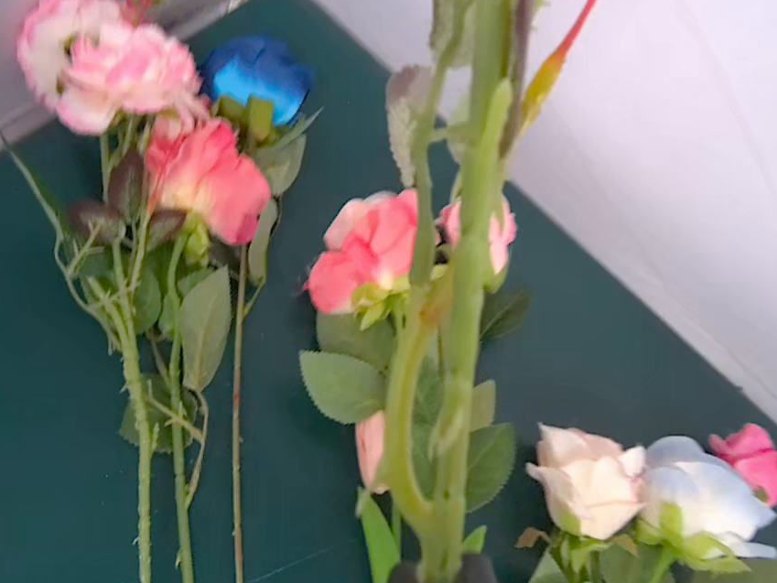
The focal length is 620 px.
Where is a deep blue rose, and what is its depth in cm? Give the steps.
Pixel: (258, 78)
Edge pixels: (209, 56), (307, 95)
Span in the image = √((307 − 209)² + (95 − 56)²) = 105 px
Actual span ≈ 6.2 cm
Distance from the camera = focal length × actual span ÷ span in the image = 620 × 6.2 ÷ 105 = 36.6 cm
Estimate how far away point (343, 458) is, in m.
0.344
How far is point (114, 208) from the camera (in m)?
0.331
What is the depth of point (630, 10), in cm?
39.1
